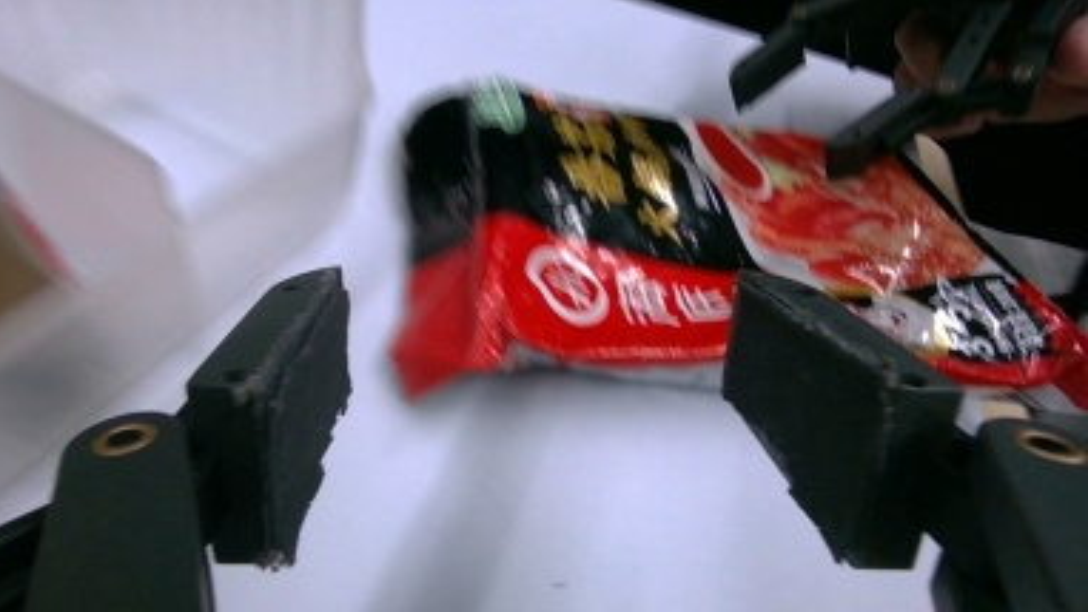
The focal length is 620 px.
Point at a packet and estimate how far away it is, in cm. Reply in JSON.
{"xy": [596, 209], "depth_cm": 21.0}
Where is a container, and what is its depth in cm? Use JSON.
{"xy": [138, 58], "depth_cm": 24.7}
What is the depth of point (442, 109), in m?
0.26
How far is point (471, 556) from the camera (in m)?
0.15
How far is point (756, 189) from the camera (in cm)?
25.2
